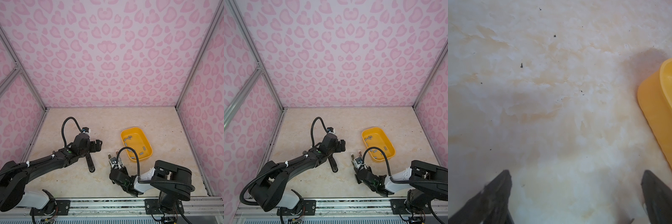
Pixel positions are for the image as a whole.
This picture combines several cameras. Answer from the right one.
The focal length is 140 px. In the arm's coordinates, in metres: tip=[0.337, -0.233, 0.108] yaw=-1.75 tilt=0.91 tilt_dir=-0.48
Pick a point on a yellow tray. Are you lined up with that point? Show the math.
Yellow tray: pixel (651, 102)
Going straight down, the gripper lands at: (546, 170)
Offset right in the image ~ 0.160 m
Offset up in the image ~ 0.092 m
Image right, in the arm's axes = (cos(yaw), sin(yaw)) = (cos(-1.75), sin(-1.75)) = (-0.178, -0.984)
Image up, in the arm's axes = (-sin(yaw), cos(yaw)) = (0.984, -0.178)
Move = offset right * image right + offset up * image up = 0.160 * (-0.178, -0.984) + 0.092 * (0.984, -0.178) = (0.062, -0.174) m
Target = tip + move = (0.337, -0.233) + (0.062, -0.174) = (0.399, -0.407) m
Distance to move = sqrt(0.062**2 + (-0.174)**2) = 0.185 m
Lined up (within 0.02 m)? 0.185 >= 0.02, so no
